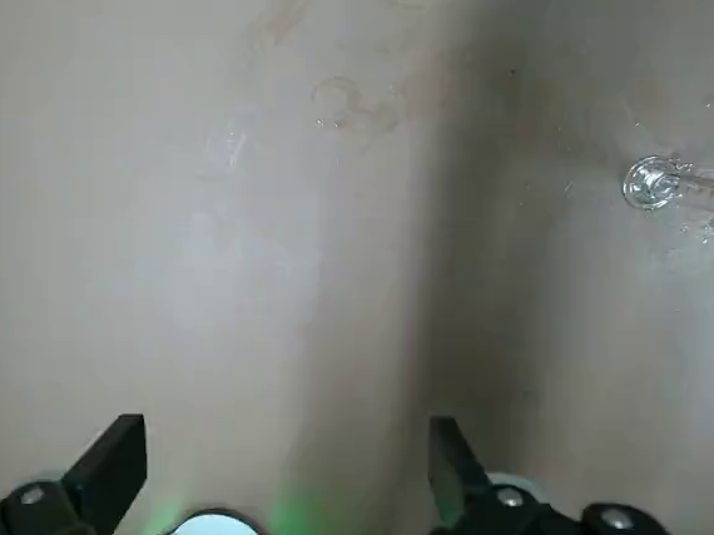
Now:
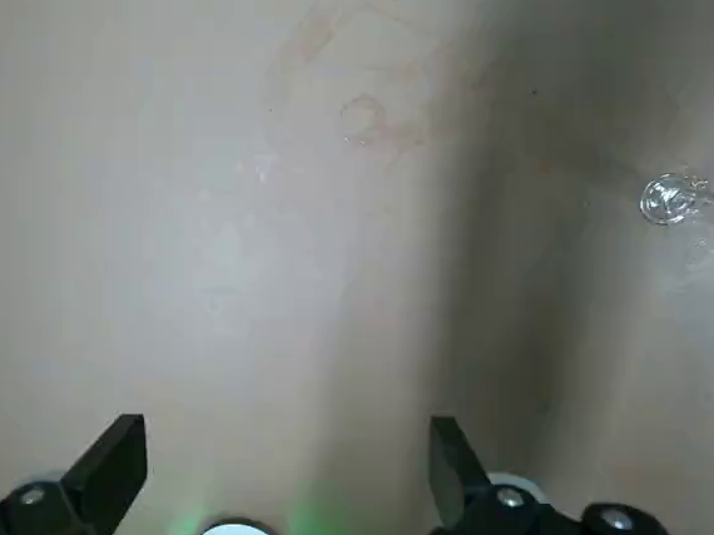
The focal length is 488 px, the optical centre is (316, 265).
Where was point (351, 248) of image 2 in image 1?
[326, 235]
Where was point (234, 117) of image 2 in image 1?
[203, 100]
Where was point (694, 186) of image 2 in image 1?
[679, 169]
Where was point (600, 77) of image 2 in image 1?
[582, 55]
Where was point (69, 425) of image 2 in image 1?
[44, 416]
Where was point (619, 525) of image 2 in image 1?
on the gripper
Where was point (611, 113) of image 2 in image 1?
[594, 94]
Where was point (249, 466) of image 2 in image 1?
[228, 457]
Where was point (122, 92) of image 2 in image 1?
[86, 74]
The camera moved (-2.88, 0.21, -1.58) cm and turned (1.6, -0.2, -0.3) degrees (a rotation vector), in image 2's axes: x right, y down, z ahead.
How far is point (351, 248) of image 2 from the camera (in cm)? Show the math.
Match in image 1: (326, 235)
Lens distortion: small
Corrected for the turn = (326, 235) rotated by (-1.6, 0.2, 0.3) degrees = (328, 249)
Shift in x = 328 − 351 = -23 px
Pixels from centre = 328 − 316 = 12 px
Depth = (focal length × move right − pixels from centre × move ahead) ÷ shift = (488 × (-2.88) − 12 × (-1.58)) ÷ (-23) = (-1405.44 − (-18.96)) ÷ (-23) = -1386.48 ÷ (-23) = 60.3 cm
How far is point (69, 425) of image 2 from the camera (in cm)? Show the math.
Match in image 1: (44, 416)
Lens distortion: small
Corrected for the turn = (44, 416) rotated by (-1.6, 0.2, 0.3) degrees = (43, 429)
Shift in x = 43 − 69 = -26 px
Pixels from centre = 43 − 316 = -273 px
Depth = (focal length × move right − pixels from centre × move ahead) ÷ shift = (488 × (-2.88) − (-273) × (-1.58)) ÷ (-26) = (-1405.44 − 431.34) ÷ (-26) = -1836.78 ÷ (-26) = 70.6 cm
